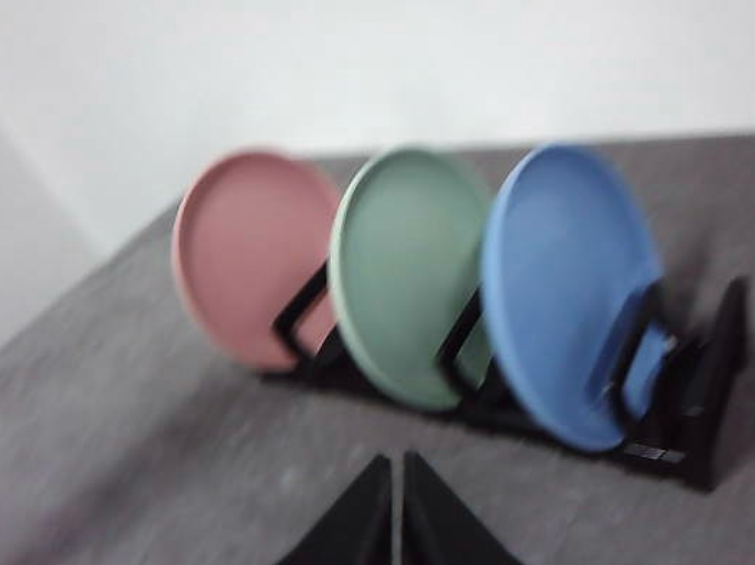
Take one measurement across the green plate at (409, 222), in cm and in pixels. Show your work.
True span ≈ 18.0 cm
Edges: (385, 391), (421, 150)
Span in the image = √((421 − 385)² + (391 − 150)²) = 244 px
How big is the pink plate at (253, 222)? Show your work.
True span ≈ 17.8 cm
Edges: (220, 345), (275, 155)
Span in the image = √((275 − 220)² + (345 − 155)²) = 198 px
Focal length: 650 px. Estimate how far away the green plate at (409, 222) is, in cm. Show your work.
Distance from the camera = focal length × true span ÷ span in the image = 650 × 18.0 ÷ 244 = 48.0 cm
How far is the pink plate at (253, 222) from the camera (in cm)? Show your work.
Distance from the camera = focal length × true span ÷ span in the image = 650 × 17.8 ÷ 198 = 58.4 cm
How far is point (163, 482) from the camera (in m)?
0.570
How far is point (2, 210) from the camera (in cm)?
147.2
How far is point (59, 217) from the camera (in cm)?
158.1
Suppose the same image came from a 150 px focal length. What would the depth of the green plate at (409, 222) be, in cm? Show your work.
Distance from the camera = focal length × true span ÷ span in the image = 150 × 18.0 ÷ 244 = 11.1 cm
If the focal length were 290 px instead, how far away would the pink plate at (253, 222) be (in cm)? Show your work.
Distance from the camera = focal length × true span ÷ span in the image = 290 × 17.8 ÷ 198 = 26.1 cm
